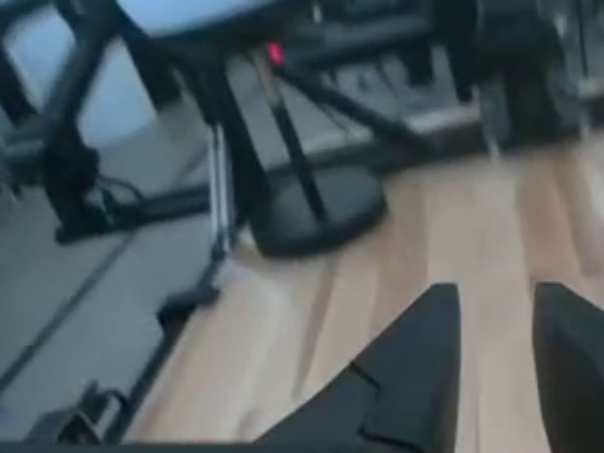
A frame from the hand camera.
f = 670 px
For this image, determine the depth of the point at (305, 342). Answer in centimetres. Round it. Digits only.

58

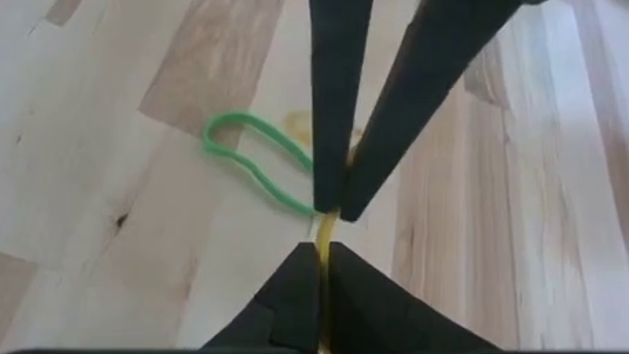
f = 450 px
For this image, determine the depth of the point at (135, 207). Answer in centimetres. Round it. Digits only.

17

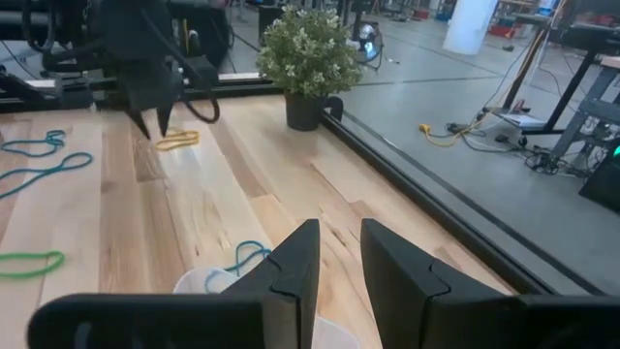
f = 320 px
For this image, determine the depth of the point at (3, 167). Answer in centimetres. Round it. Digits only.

43

